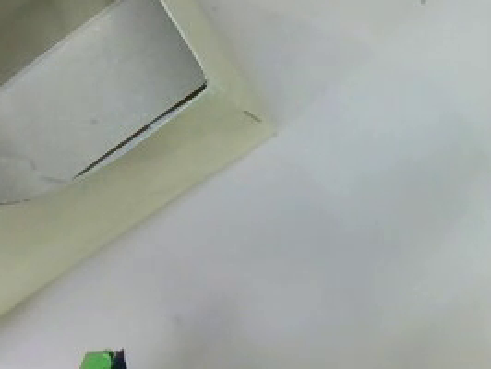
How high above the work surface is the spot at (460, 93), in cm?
About 0.0 centimetres.

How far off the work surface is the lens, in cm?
About 23.9 centimetres.

